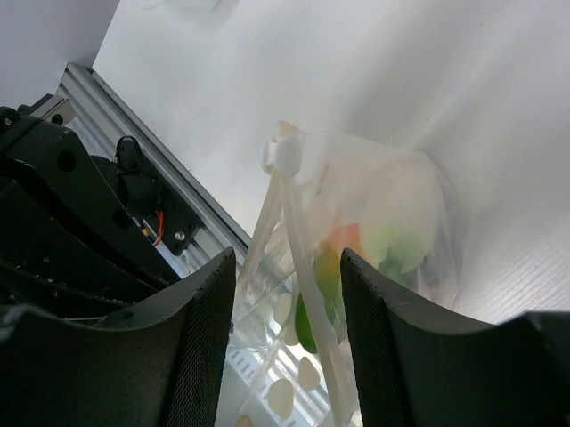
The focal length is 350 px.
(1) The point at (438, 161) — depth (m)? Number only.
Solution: 0.34
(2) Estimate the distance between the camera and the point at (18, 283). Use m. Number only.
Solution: 0.14
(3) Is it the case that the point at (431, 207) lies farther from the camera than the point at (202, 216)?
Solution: nope
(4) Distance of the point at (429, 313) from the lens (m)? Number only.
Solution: 0.08
